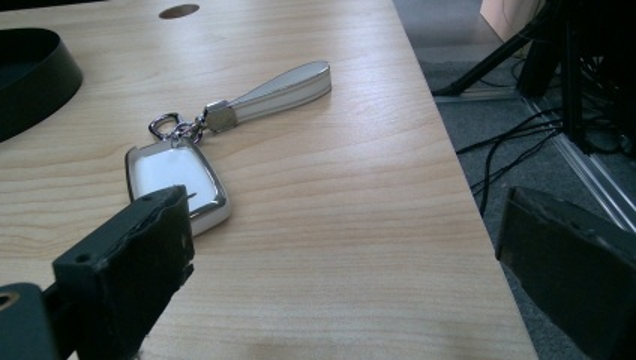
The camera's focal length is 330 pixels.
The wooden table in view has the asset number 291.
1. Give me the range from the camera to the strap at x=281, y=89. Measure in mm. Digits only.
207
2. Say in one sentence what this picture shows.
A key fob-like object with a pale strap lies on a light wooden table, with two dark gripper fingers in the foreground.
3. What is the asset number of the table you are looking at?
The table's asset number is 291.
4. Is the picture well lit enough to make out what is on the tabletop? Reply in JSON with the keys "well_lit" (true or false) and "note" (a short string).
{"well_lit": true, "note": "The tabletop is bright enough to see clearly, while the area beyond its right edge is darker."}
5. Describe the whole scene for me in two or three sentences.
A light wood-grain table fills most of the view, with a white and silver fob on a strap lying on it and part of a round black object at the left edge. My dark gripper fingers reach in from the lower left and right. Past the table's right edge there is a grey floor with black cables and dark supports.
